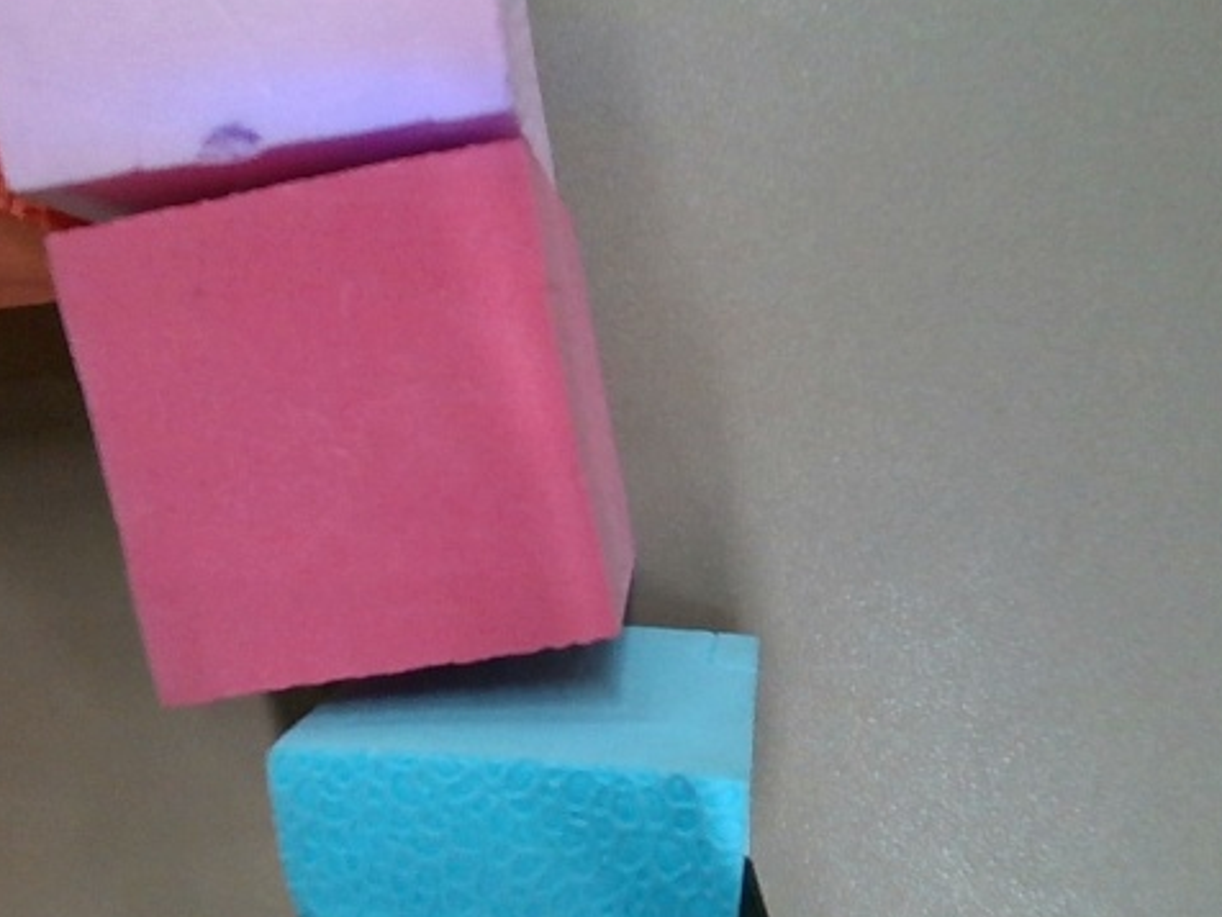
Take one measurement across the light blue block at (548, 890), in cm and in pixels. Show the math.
Real span ≈ 5.6 cm
Edges: (291, 890), (738, 890)
Span in the image = 738 - 291 = 447 px
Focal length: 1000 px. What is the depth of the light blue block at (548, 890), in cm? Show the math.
Distance from the camera = focal length × real span / span in the image = 1000 × 5.6 / 447 = 12.5 cm
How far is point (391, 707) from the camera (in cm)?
13.1
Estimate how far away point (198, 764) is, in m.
0.187
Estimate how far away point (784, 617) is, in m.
0.179
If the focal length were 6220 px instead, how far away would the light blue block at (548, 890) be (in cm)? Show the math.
Distance from the camera = focal length × real span / span in the image = 6220 × 5.6 / 447 = 77.9 cm
